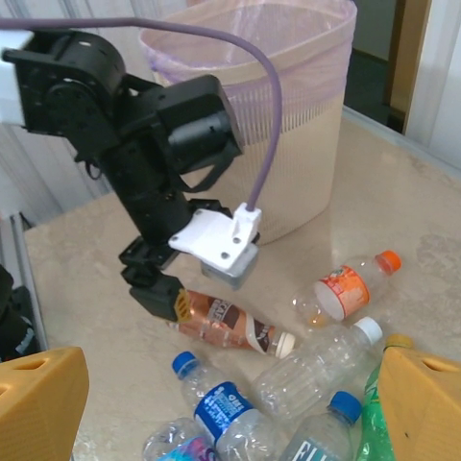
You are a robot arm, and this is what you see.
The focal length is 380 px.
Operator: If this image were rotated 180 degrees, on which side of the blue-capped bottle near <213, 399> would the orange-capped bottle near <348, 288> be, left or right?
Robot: left
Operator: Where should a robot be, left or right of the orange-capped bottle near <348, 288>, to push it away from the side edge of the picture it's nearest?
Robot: right
